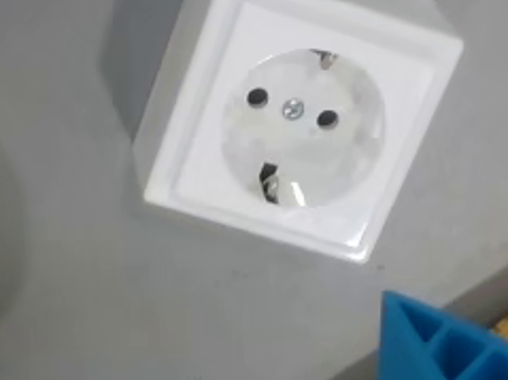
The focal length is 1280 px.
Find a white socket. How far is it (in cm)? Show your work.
Pixel: (305, 75)
Endpoints: (165, 58), (419, 143)
Size in the image = √((419 − 165)² + (143 − 58)²) = 268 px
Real size ≈ 6.8 cm
Depth = focal length × real size ÷ size in the image = 1280 × 6.8 ÷ 268 = 32.5 cm
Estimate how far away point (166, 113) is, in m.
0.319
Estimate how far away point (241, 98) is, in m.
0.321
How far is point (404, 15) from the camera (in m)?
0.312
